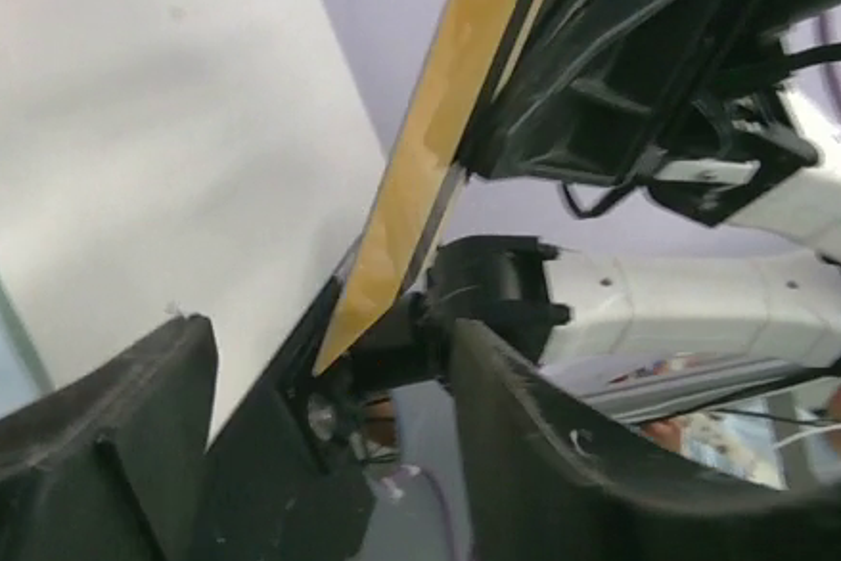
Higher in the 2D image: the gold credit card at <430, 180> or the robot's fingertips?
the gold credit card at <430, 180>
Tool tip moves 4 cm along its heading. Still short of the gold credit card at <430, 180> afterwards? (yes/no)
no
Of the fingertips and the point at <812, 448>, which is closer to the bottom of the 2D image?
the point at <812, 448>
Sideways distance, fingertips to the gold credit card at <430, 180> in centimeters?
2.3 cm to the right
